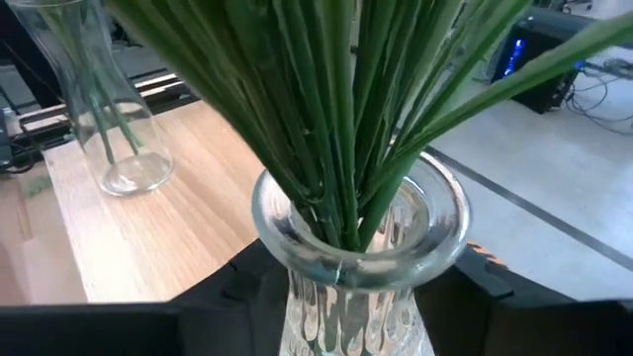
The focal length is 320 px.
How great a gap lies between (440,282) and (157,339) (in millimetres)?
64

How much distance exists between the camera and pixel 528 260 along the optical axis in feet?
4.676

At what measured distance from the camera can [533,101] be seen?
2.372 meters

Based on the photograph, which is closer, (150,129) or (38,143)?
(150,129)

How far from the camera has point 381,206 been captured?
0.077m

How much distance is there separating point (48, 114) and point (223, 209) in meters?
0.530

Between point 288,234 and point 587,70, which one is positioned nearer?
point 288,234

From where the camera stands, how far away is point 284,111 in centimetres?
6.1

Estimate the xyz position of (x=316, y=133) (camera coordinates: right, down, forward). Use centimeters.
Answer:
(-0.1, -0.8, 6.3)

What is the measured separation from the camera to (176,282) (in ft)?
0.644

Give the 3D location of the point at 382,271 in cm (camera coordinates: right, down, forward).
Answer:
(1.2, 1.9, 6.6)

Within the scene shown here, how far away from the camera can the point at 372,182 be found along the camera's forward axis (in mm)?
72

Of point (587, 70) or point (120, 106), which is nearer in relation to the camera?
point (120, 106)

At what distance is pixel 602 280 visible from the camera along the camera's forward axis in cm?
136.3

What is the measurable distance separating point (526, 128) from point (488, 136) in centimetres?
33.7

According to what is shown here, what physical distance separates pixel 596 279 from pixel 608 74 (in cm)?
188.5

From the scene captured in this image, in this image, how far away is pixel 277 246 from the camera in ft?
0.234

